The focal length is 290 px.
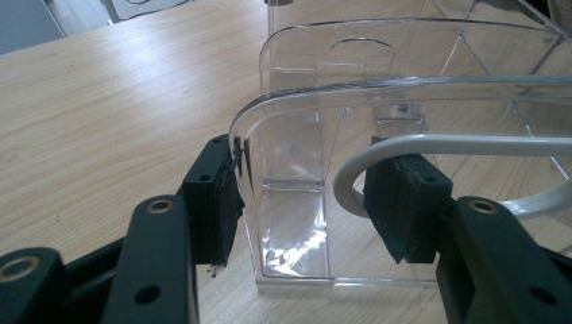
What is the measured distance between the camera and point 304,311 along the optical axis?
0.173 meters

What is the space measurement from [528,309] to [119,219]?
23.0 cm

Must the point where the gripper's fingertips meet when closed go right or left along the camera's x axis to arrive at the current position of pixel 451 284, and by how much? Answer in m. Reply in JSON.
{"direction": "right", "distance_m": 0.036}

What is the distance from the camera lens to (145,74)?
328 mm

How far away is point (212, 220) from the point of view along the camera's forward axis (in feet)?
0.264

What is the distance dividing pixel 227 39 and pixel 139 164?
0.700 feet

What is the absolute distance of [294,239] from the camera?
202 millimetres

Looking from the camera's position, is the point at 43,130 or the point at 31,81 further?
the point at 31,81

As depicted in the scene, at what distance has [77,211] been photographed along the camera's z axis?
0.215 m

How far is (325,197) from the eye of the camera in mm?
221

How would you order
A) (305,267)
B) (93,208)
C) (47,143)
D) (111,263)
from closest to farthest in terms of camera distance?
(111,263)
(305,267)
(93,208)
(47,143)

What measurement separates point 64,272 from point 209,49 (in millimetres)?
346

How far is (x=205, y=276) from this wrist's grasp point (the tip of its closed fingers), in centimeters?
12.3

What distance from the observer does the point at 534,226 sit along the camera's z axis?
0.208 meters

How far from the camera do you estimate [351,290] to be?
7.09 inches

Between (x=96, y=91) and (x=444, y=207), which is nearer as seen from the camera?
(x=444, y=207)

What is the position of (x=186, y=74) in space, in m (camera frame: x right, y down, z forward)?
(-0.111, -0.098, 0.328)

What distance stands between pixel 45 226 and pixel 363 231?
0.227 m

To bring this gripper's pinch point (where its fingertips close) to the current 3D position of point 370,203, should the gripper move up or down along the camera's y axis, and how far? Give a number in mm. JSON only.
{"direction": "down", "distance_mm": 20}

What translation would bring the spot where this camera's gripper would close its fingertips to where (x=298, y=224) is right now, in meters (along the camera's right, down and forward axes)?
(0.004, 0.049, 0.101)

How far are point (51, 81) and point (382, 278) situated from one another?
0.382 m

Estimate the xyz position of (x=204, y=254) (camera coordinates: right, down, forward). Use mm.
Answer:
(-24, 27, 85)

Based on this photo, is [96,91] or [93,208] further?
[96,91]

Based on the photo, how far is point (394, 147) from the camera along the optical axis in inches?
3.50

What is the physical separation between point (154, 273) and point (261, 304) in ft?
0.444

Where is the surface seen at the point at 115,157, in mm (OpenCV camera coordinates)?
(-146, -4, 249)

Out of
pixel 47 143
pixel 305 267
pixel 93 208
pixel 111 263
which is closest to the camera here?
pixel 111 263
